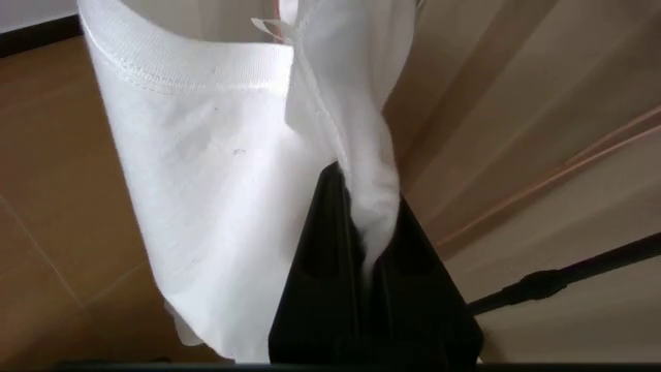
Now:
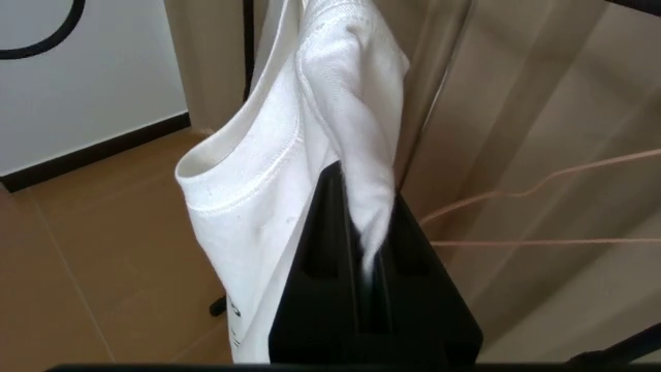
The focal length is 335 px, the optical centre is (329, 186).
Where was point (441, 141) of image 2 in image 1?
[424, 52]
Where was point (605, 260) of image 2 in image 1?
[564, 187]
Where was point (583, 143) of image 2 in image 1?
[576, 64]
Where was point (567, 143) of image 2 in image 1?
[560, 63]
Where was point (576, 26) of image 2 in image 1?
out of view
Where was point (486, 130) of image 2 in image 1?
[476, 43]
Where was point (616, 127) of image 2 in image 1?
[616, 48]
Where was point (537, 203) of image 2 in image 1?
[513, 127]
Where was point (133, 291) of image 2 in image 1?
[74, 206]
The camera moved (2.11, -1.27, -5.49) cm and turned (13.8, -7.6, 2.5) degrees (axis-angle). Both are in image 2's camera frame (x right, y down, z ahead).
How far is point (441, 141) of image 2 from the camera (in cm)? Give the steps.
In image 1: (424, 52)
Lens distortion: small
Corrected for the turn = (424, 52) rotated by (-13.8, 7.6, -2.5) degrees = (462, 130)
Shift in x = 462 − 441 = 21 px
Pixels from centre = 462 − 329 = 133 px
Depth = (focal length × move right − pixels from centre × move ahead) / shift = (335 × 2.11 − 133 × (-5.49)) / 21 = (706.85 − (-730.17)) / 21 = 1437.02 / 21 = 68.4 cm
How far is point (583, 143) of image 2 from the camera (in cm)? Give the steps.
In image 1: (576, 64)
Lens distortion: small
Corrected for the turn = (576, 64) rotated by (-13.8, 7.6, -2.5) degrees = (629, 129)
Shift in x = 629 − 583 = 46 px
Pixels from centre = 629 − 329 = 300 px
Depth = (focal length × move right − pixels from centre × move ahead) / shift = (335 × 2.11 − 300 × (-5.49)) / 46 = (706.85 − (-1647)) / 46 = 2353.85 / 46 = 51.2 cm
